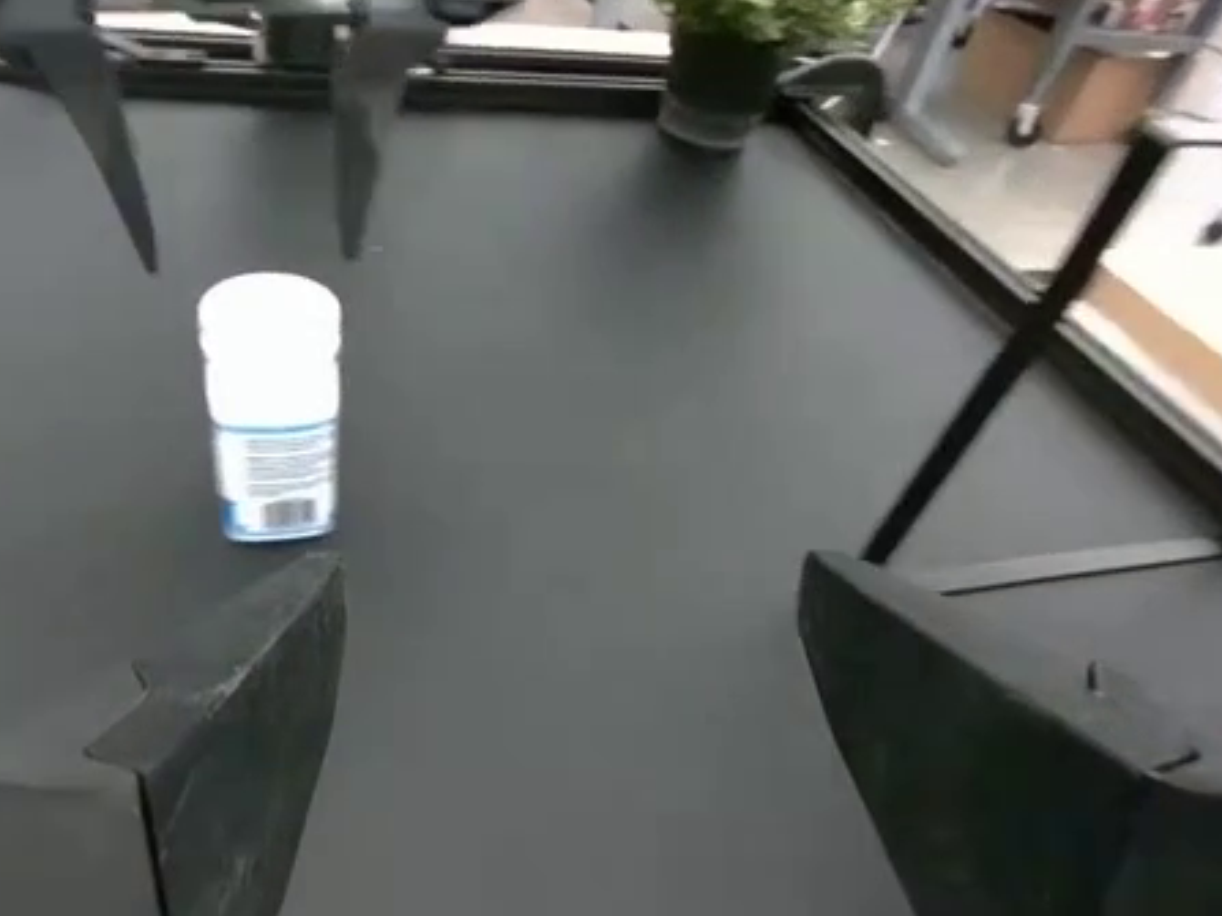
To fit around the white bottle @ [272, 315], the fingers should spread 4.0 centimeters.
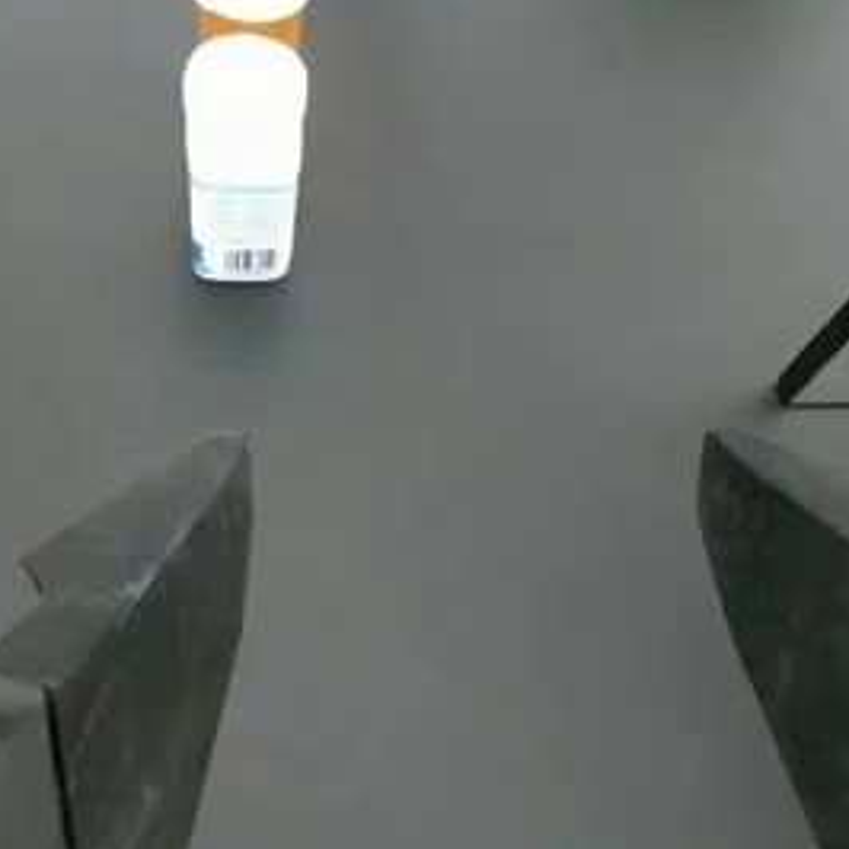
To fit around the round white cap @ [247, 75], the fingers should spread 4.1 centimeters.
